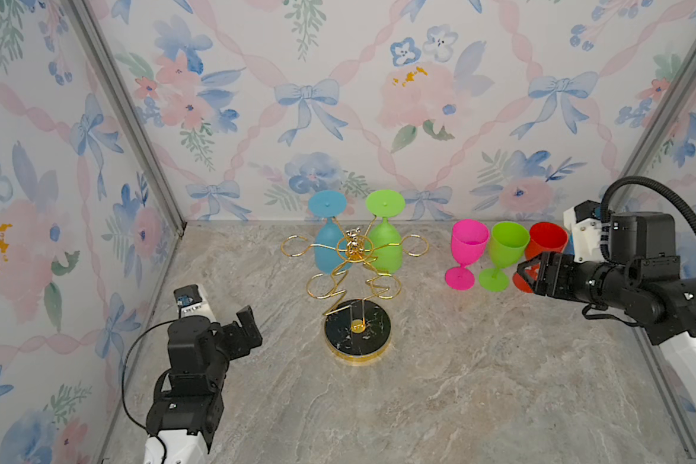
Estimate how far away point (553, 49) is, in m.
0.909
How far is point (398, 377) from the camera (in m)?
0.952
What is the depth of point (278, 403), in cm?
91.2
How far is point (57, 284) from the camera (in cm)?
77.0
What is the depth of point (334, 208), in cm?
83.8
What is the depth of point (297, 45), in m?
0.899
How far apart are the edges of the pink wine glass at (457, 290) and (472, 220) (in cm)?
19.5
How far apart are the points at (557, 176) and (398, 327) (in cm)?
58.0
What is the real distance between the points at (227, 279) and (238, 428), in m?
0.385
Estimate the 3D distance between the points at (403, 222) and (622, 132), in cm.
57.3
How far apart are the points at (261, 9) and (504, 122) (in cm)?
57.7
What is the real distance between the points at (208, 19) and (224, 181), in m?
0.396
